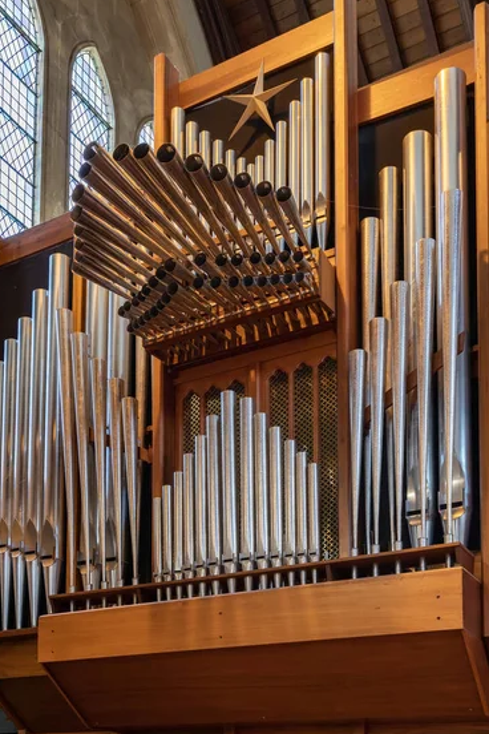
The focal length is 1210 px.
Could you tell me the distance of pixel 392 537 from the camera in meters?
6.26

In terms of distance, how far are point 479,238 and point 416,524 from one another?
161cm

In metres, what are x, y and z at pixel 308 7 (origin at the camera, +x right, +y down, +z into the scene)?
(0.72, -4.04, 13.63)

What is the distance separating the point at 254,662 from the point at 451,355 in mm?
1944

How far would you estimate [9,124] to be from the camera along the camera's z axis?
38.4ft

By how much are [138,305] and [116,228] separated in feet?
1.89

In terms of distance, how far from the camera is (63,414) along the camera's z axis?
7.85m

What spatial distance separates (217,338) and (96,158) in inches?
61.2

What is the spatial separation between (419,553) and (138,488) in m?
2.21

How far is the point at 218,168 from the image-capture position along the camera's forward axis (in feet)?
20.9

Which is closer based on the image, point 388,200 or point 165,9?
point 388,200

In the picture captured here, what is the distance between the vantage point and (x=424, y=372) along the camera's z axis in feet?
20.7

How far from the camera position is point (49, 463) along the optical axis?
7.95 m

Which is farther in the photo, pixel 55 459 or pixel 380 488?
pixel 55 459

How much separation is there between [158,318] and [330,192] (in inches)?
51.1

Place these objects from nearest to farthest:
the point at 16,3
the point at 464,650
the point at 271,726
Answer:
the point at 464,650, the point at 271,726, the point at 16,3

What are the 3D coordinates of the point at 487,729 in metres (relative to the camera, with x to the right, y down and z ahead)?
(1.27, 1.90, 6.36)

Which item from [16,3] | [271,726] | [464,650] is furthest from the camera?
[16,3]

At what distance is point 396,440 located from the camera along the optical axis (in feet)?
20.8

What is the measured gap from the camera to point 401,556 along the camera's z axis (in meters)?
6.07

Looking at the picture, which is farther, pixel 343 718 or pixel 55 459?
pixel 55 459

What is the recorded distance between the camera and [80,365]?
7845 mm

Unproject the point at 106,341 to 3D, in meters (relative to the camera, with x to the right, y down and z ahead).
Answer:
(-0.94, -0.18, 8.26)
